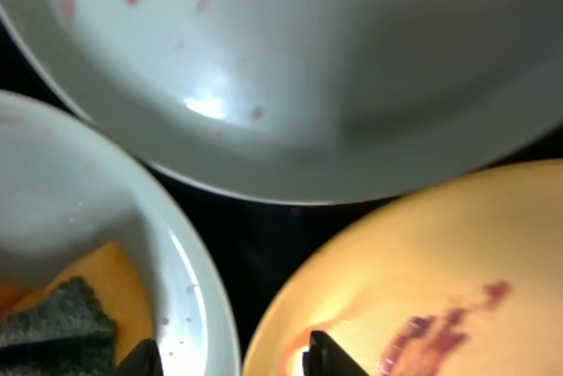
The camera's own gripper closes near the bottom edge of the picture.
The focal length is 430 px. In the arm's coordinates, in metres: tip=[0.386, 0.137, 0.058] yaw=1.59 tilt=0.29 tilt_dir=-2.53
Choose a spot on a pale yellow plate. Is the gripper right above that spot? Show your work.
Pale yellow plate: at (509, 255)
Where the gripper would land: (249, 284)
Error right in the image ~ 0.074 m
Error up in the image ~ 0.019 m
Image right, in the arm's axes = (cos(yaw), sin(yaw)) = (cos(1.59), sin(1.59)) = (-0.019, 1.000)
Image up, in the arm's axes = (-sin(yaw), cos(yaw)) = (-1.000, -0.019)
Move = error right * image right + error up * image up = 0.074 * (-0.019, 1.000) + 0.019 * (-1.000, -0.019) = (-0.020, 0.074) m
Goal = tip + move = (0.386, 0.137) + (-0.020, 0.074) = (0.366, 0.211) m
Length of the move = sqrt((-0.020)**2 + 0.074**2) = 0.077 m
Lined up (within 0.02 m)? 0.077 >= 0.02, so no
